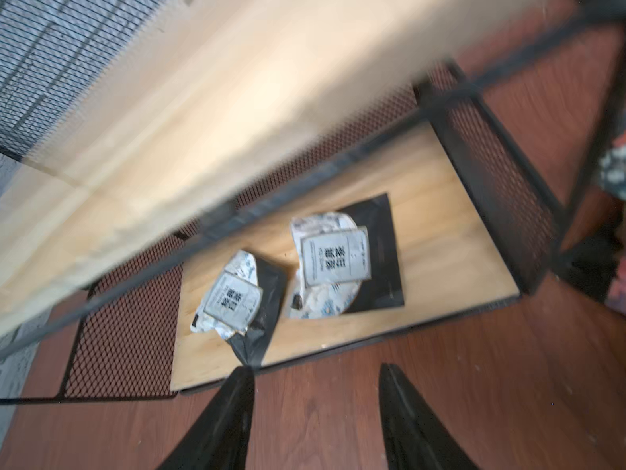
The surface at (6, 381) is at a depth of 50.7 centimeters.
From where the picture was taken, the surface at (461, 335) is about 15.8 centimeters away.
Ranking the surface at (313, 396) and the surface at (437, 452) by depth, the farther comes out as the surface at (313, 396).
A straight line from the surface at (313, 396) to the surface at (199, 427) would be 14.4 centimeters long.
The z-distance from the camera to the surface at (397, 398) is 8.1 centimeters.
